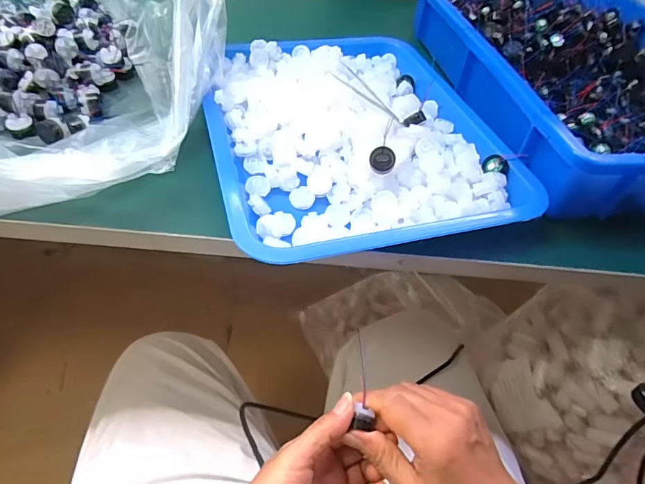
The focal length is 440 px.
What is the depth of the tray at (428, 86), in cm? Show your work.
Edge pixels: (219, 183), (543, 185)
True size ≈ 31.4 cm
Size in the image = √((543 − 219)² + (185 − 183)²) = 324 px
Depth = focal length × true size ÷ size in the image = 440 × 31.4 ÷ 324 = 42.6 cm
